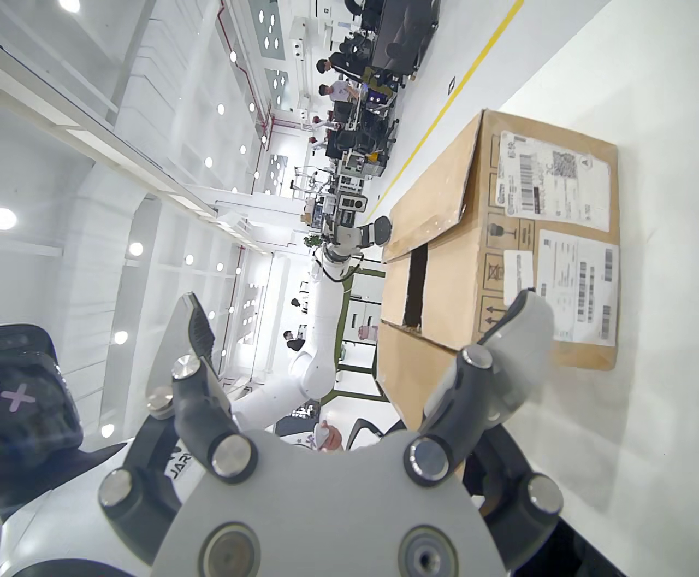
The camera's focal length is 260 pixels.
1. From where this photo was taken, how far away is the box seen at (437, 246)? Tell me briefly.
That's 1.0 ft.
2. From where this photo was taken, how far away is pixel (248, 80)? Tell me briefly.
That's 19.8 ft.
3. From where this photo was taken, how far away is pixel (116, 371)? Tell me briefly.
That's 14.8 ft.
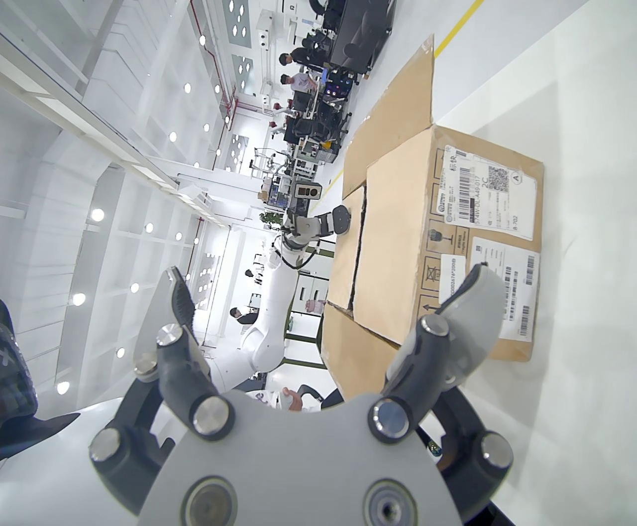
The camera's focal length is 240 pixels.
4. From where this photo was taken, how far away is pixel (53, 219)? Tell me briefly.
That's 11.5 ft.
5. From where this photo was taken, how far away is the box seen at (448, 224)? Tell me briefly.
That's 0.8 ft.
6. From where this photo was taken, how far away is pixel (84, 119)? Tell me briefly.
That's 11.0 ft.
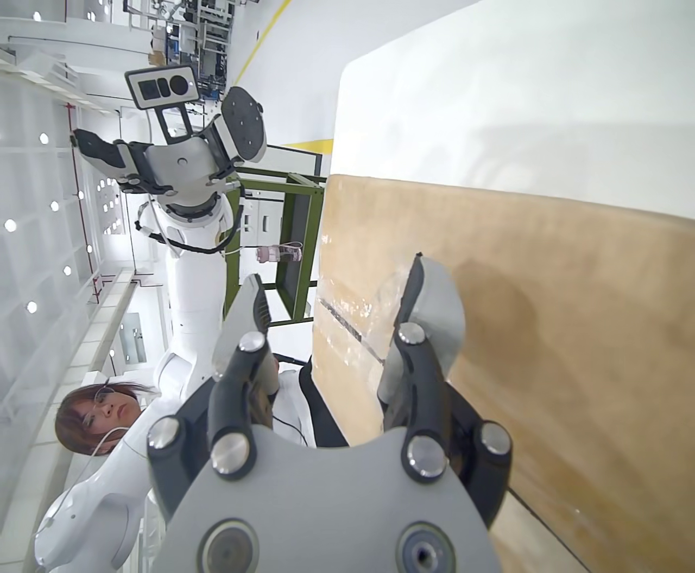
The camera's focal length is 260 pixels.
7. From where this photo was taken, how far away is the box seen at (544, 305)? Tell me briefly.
That's 0.3 ft.
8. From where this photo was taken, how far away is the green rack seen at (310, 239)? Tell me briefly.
That's 3.4 ft.
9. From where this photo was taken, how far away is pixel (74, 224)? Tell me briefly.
That's 17.0 ft.
